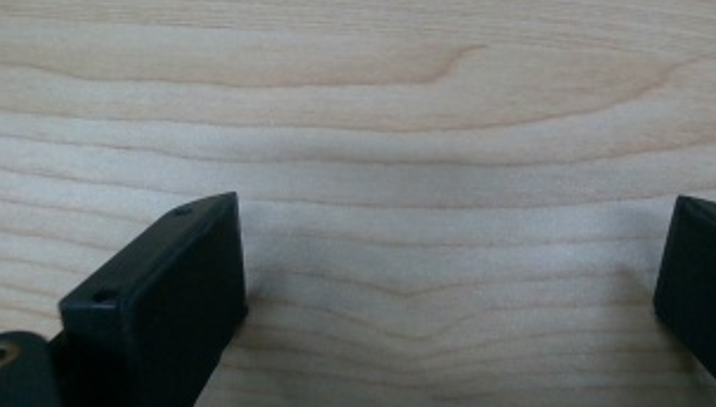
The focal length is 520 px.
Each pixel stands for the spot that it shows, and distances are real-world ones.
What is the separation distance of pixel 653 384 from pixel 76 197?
12.5cm

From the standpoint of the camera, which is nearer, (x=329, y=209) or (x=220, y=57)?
(x=329, y=209)

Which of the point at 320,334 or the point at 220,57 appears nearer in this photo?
the point at 320,334

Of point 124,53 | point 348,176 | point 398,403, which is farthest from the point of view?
point 124,53

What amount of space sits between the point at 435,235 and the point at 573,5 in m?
0.079

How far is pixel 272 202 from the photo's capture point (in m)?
0.115

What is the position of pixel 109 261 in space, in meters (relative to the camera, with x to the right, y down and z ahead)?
(-0.032, 0.008, 0.070)

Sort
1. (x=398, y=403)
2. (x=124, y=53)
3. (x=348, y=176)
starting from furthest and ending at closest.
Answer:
(x=124, y=53) → (x=348, y=176) → (x=398, y=403)

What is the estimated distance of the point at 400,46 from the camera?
0.133 meters

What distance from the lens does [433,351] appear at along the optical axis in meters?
0.097

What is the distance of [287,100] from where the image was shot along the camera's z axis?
12.7 cm

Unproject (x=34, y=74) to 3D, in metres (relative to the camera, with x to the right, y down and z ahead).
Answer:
(-0.082, -0.033, 0.136)

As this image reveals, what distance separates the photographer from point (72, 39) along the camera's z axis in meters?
0.141

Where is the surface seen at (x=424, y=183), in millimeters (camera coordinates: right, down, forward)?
(15, -4, 114)

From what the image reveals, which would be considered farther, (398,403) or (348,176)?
(348,176)

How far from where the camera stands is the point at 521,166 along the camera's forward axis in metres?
0.114

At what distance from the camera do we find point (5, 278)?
0.362ft

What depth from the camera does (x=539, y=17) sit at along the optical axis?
135 mm

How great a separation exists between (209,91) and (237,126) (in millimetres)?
14

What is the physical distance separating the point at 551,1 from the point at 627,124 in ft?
0.142

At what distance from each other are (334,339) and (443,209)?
0.117 feet

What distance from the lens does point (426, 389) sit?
0.094 meters
